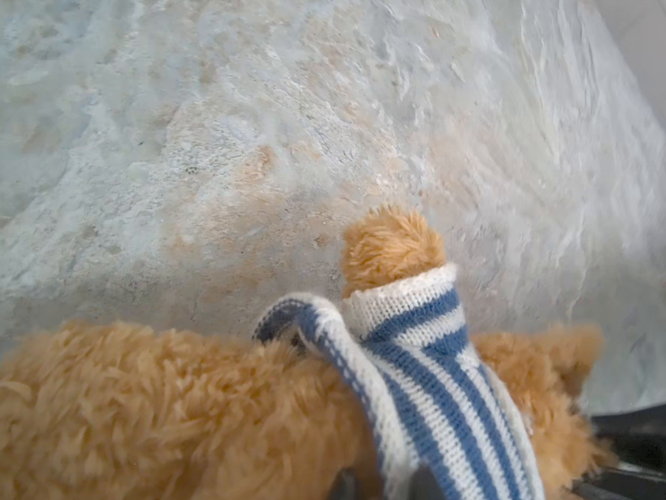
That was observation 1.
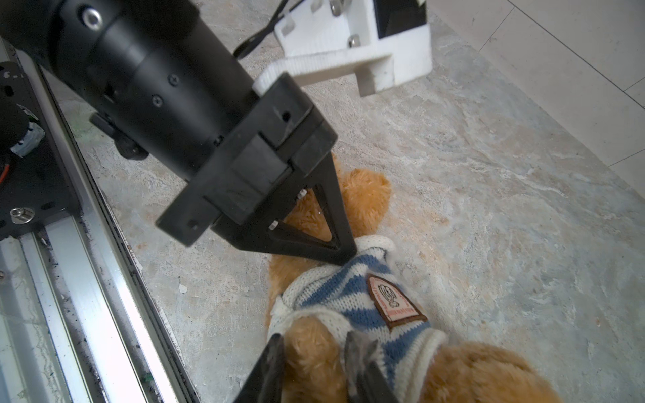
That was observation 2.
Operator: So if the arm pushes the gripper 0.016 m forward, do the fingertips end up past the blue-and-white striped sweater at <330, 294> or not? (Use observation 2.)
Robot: no
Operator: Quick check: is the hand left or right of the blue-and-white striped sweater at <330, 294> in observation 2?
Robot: left
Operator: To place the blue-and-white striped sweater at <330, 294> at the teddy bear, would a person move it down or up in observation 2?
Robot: down
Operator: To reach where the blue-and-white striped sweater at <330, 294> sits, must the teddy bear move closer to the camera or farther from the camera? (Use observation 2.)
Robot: farther
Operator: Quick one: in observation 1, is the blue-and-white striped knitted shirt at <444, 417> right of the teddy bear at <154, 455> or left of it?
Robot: right
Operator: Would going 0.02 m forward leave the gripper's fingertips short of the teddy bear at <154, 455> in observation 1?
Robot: no
